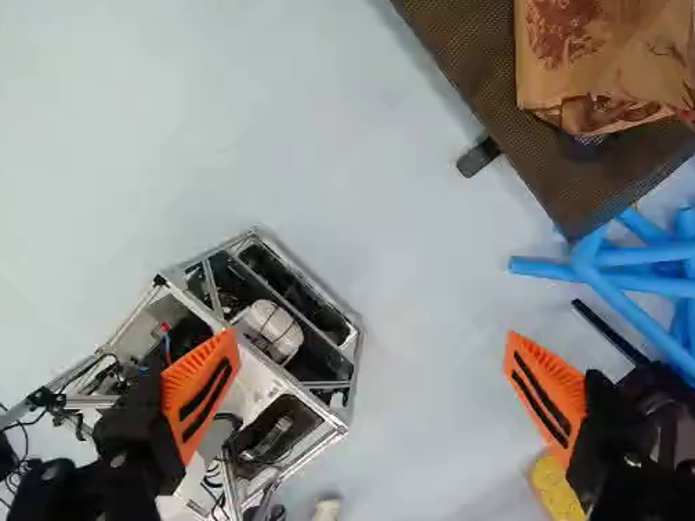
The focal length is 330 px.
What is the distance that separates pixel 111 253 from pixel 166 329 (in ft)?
2.48

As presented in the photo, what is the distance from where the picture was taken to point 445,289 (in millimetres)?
1223

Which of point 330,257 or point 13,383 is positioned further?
point 13,383

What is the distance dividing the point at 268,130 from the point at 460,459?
1.58 meters

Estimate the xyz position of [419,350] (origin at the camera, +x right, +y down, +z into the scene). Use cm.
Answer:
(29.3, 36.6, 131.1)

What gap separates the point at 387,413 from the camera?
141.5cm

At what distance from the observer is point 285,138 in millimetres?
1153

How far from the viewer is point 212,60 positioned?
3.664ft

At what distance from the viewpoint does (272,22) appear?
105.3cm

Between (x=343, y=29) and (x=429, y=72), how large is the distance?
29.2cm

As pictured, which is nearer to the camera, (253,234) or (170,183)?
(253,234)

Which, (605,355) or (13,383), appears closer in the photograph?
(605,355)

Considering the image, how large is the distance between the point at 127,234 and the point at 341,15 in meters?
1.10

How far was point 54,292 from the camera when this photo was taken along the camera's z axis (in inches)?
57.32

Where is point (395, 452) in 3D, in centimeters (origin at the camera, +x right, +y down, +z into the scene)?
(22.2, 88.0, 146.9)

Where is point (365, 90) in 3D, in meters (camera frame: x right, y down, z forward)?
(0.060, -0.541, 1.062)

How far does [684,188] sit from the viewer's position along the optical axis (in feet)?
3.18

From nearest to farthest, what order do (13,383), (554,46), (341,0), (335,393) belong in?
(554,46)
(335,393)
(341,0)
(13,383)

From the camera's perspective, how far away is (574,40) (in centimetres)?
36.0

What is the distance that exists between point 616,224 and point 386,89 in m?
0.90

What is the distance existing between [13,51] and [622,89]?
1.77 meters

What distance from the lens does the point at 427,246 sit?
3.890 ft

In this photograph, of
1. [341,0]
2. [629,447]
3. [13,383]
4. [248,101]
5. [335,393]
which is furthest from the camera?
[13,383]
